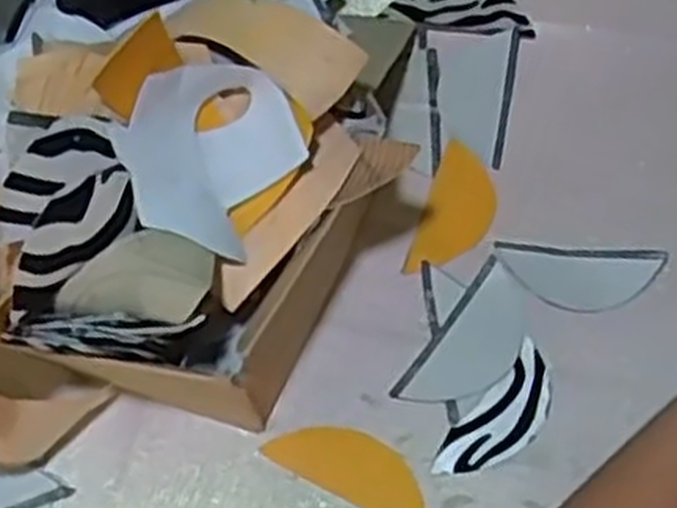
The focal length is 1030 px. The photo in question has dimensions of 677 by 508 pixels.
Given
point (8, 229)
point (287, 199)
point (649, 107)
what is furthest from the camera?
point (649, 107)

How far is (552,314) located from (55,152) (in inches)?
12.62

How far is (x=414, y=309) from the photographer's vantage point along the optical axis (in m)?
0.658

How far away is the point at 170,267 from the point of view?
1.704 ft

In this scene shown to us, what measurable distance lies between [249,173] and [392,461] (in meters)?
0.189

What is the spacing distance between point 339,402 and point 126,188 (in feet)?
0.633

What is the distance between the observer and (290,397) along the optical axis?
633 mm

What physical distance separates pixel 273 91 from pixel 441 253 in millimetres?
174

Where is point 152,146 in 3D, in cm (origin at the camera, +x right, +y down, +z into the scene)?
(-9.7, -5.7, 54.4)

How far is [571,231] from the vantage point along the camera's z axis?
0.675m

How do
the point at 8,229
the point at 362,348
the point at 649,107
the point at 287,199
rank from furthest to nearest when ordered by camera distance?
the point at 649,107, the point at 362,348, the point at 287,199, the point at 8,229

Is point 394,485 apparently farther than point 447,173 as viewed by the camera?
No

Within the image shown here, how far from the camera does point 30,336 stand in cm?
52.3

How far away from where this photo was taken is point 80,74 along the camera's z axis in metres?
0.534

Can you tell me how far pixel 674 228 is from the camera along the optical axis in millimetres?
672

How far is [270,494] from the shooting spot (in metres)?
0.607

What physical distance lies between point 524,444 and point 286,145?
8.91 inches

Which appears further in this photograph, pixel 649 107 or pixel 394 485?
pixel 649 107

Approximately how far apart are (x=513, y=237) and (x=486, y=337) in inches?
2.90

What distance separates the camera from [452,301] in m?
0.656

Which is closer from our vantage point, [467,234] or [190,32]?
[190,32]

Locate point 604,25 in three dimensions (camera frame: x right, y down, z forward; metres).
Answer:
(0.195, -0.167, 0.746)

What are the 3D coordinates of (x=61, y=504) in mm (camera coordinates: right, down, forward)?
(-159, 144, 610)
